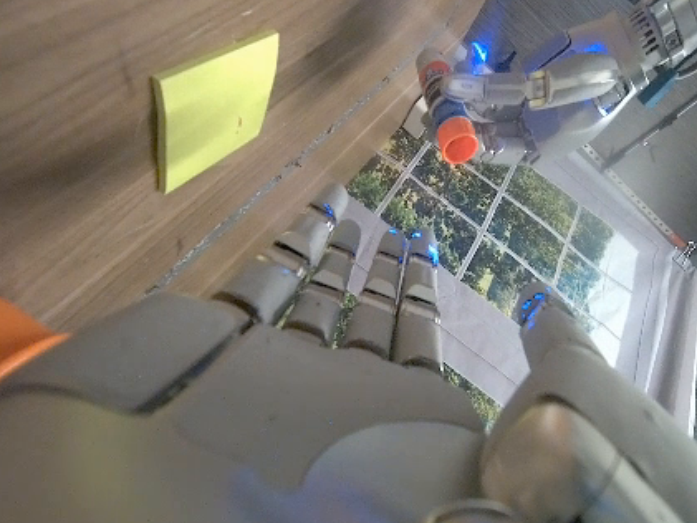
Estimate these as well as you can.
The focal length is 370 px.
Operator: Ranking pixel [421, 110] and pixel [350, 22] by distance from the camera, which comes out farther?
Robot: pixel [421, 110]
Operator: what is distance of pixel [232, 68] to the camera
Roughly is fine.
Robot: 21 cm
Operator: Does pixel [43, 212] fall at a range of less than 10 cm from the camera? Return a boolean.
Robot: false
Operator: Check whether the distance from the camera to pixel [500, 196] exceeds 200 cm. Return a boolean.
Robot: false
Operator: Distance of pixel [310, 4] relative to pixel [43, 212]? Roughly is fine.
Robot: 17 cm
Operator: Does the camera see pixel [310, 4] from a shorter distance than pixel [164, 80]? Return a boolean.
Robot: false
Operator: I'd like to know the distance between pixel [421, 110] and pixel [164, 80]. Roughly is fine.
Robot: 65 cm
